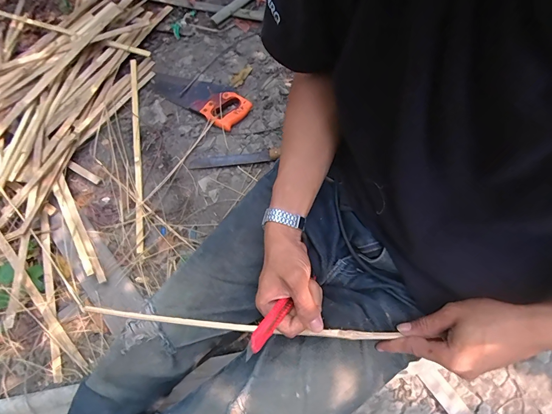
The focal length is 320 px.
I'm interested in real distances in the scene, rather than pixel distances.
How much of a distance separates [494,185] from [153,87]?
94.5 centimetres

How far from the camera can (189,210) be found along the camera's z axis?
2.781 ft

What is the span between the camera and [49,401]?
65.1cm

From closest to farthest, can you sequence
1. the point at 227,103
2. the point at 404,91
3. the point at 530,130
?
the point at 530,130 < the point at 404,91 < the point at 227,103

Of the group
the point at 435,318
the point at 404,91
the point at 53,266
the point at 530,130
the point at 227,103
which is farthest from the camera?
the point at 227,103

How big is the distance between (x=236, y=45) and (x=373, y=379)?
99.6cm

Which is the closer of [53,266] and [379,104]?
[379,104]

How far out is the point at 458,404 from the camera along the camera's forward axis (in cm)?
64.3

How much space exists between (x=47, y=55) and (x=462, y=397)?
4.573ft

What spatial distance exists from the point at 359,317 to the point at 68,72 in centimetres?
105.2

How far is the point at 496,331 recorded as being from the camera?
0.333 metres

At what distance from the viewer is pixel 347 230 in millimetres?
439

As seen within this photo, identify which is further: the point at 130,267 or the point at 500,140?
the point at 130,267

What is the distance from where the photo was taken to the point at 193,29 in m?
1.058

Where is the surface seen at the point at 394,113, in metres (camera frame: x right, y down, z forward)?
(0.107, -0.085, 0.297)

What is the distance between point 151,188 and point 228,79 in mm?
410

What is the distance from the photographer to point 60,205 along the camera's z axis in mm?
793

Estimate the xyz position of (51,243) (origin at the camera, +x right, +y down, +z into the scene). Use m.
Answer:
(-0.551, 0.089, 0.782)

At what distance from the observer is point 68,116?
2.960 feet

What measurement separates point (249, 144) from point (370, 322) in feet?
1.965

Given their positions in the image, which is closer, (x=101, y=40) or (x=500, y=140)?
(x=500, y=140)

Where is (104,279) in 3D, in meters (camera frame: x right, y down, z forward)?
(-0.396, 0.168, 0.736)

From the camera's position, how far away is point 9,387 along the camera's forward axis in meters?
0.673
